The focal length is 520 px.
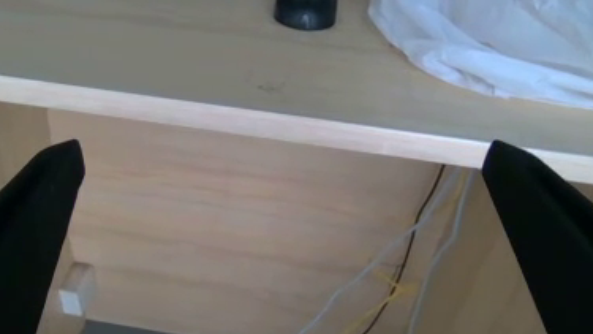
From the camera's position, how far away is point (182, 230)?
95.9 cm

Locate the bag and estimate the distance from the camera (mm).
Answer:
(566,11), 307 mm

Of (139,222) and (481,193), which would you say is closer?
(481,193)

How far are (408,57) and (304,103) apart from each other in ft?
0.328

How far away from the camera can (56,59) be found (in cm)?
31.9

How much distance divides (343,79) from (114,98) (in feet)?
0.480

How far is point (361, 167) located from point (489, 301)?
27.3 cm

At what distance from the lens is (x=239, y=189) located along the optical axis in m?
0.891

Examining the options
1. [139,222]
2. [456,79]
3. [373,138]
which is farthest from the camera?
[139,222]

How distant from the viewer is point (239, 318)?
1.096 m

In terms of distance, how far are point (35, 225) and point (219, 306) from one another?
40.41 inches

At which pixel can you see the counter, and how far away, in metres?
(377,102), 0.327 metres

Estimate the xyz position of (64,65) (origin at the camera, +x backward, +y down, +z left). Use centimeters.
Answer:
(-31.6, -6.4, 14.9)

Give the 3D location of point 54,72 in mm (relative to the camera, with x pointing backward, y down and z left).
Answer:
(-307, -59, 151)

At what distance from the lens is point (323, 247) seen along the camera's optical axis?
95.5 centimetres

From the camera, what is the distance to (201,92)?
0.311 m

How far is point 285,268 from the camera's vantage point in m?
0.994

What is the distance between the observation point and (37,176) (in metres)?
0.104

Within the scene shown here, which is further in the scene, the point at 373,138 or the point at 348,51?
the point at 348,51
